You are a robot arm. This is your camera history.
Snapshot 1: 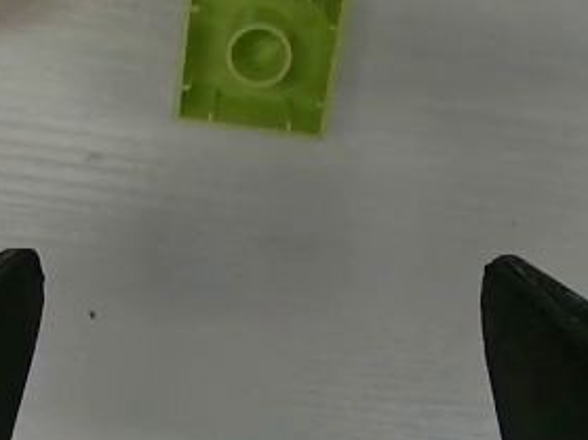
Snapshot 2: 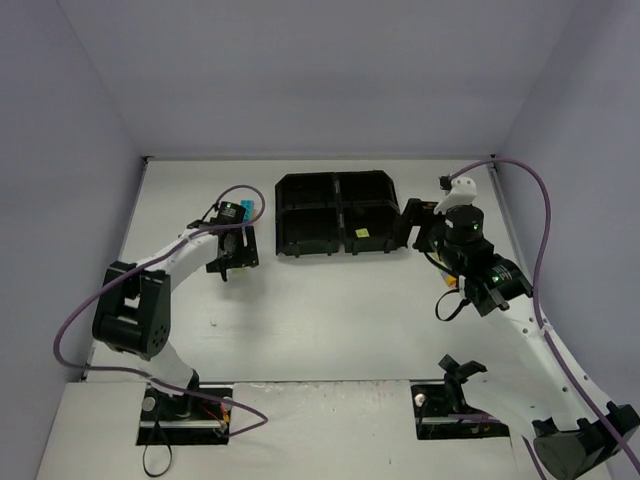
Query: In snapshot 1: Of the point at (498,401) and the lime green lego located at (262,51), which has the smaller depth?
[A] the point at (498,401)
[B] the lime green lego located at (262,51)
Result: A
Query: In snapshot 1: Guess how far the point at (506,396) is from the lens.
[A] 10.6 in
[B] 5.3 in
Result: B
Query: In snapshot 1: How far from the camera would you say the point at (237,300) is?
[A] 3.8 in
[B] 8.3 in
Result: B
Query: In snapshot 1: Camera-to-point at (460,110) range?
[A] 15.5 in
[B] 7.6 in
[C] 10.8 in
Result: B
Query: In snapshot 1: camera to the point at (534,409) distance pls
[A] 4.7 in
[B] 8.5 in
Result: A
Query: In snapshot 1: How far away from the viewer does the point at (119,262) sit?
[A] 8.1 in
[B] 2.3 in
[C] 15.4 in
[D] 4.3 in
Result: A
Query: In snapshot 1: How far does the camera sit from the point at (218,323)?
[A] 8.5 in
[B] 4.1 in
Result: A
